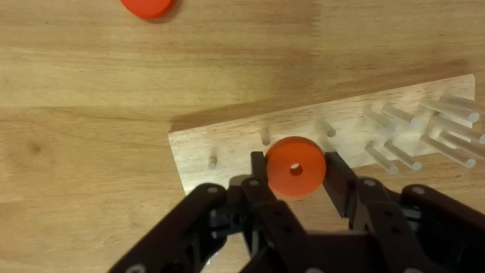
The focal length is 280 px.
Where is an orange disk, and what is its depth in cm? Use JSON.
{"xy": [297, 153], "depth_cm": 15.7}
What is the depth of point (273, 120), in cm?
19.5
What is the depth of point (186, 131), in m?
0.195
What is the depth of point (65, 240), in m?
0.234
